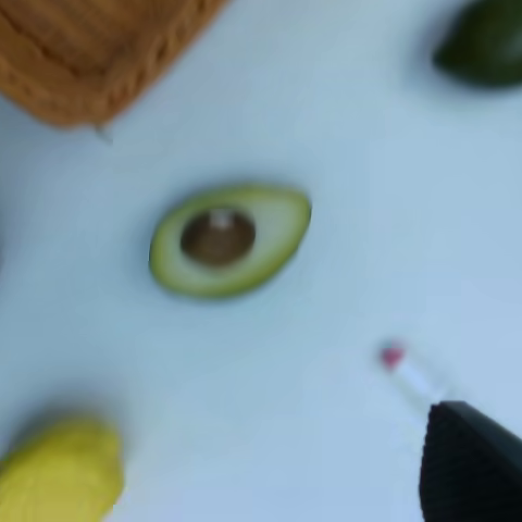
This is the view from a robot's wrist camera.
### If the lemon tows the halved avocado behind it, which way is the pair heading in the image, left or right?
Left.

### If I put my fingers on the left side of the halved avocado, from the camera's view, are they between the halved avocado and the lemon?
Yes.

